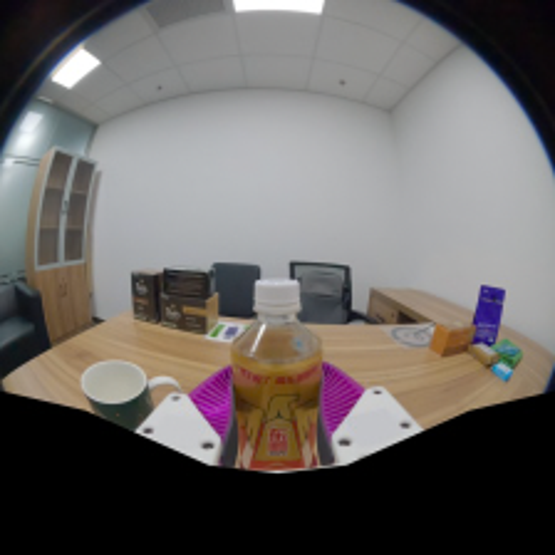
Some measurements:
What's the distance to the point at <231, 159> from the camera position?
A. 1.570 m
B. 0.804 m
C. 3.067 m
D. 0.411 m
A
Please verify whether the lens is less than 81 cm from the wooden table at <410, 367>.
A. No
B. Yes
B
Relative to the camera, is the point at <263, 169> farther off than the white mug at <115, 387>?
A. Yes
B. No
A
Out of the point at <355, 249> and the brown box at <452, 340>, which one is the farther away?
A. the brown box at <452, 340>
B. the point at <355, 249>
B
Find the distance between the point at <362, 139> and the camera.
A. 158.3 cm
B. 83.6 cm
A
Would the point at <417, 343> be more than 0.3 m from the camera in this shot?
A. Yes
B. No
A
